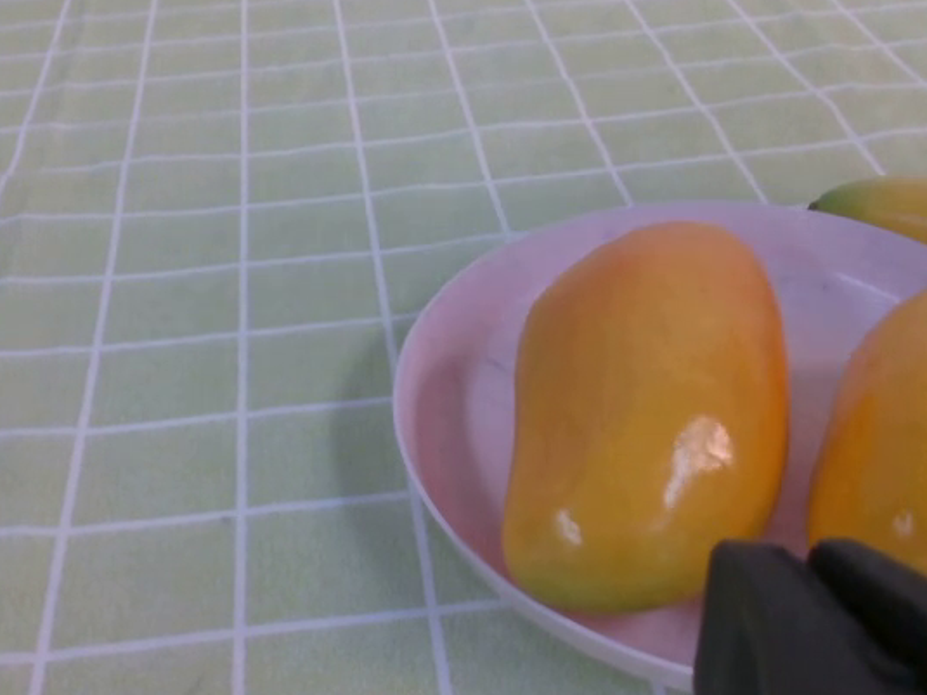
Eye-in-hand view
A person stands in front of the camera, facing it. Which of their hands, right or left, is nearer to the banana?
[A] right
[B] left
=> [B]
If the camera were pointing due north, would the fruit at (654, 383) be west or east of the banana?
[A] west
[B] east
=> [A]
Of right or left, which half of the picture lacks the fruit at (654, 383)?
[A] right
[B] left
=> [B]
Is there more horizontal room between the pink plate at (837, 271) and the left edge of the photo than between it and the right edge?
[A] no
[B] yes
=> [B]
